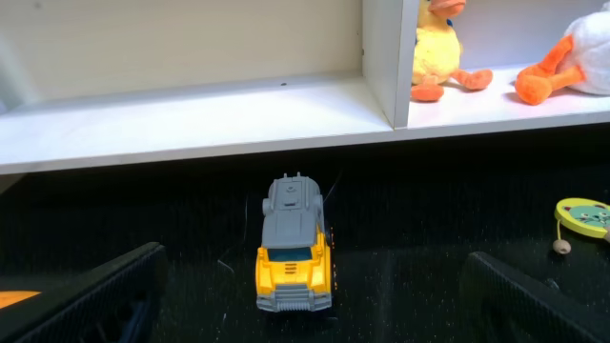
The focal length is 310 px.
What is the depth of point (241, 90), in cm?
42.3
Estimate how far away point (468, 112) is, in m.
0.304
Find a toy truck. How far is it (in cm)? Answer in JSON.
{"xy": [293, 258], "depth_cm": 22.4}
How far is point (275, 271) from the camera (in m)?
0.224
